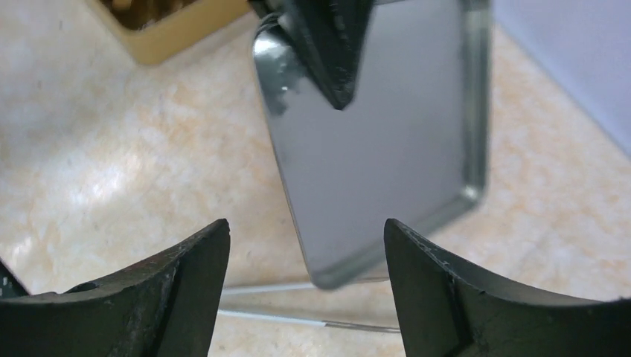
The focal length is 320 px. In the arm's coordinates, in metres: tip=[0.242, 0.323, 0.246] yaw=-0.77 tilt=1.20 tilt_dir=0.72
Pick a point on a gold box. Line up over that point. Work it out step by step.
Gold box: at (154, 42)
Spot straight below the gripper: (270, 262)
Gap right in the image ≈ -0.144 m
Gap up in the image ≈ 0.230 m
Image right, in the arm's axes = (cos(yaw), sin(yaw)) = (cos(-0.77), sin(-0.77)) = (0.718, -0.696)
Image up, in the arm's axes = (-sin(yaw), cos(yaw)) = (0.696, 0.718)
Move = gap right × image right + gap up × image up = -0.144 × (0.718, -0.696) + 0.230 × (0.696, 0.718) = (0.057, 0.265) m
New position = tip + move = (0.242, 0.323) + (0.057, 0.265) = (0.299, 0.588) m
Distance to move = √(0.057² + 0.265²) = 0.271 m
Lined up before moving (within 0.02 m)? 0.271 ≥ 0.02, so no
